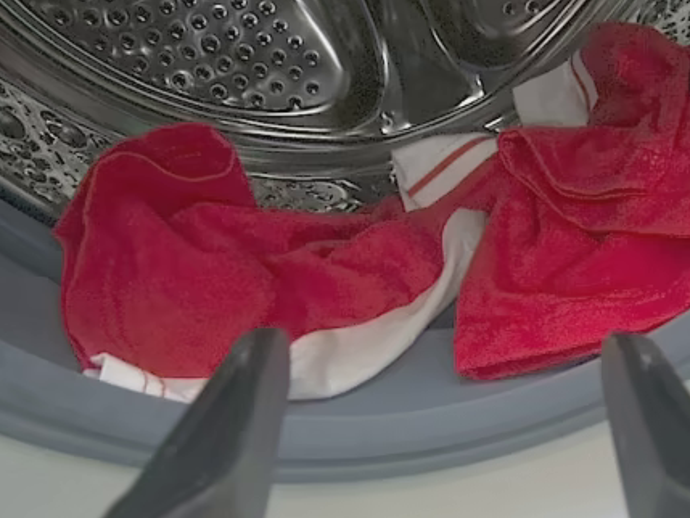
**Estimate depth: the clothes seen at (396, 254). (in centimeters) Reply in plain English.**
The depth of the clothes seen at (396, 254) is 25 cm.

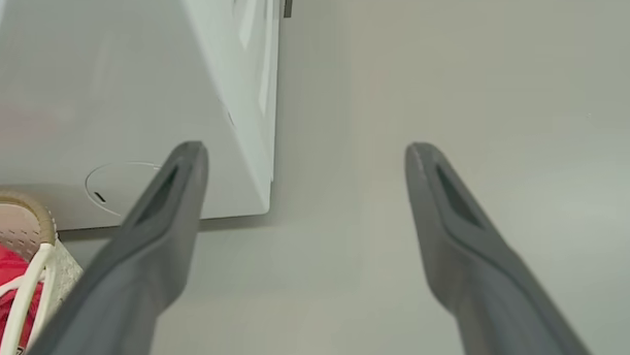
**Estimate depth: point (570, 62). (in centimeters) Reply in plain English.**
The depth of point (570, 62) is 57 cm.

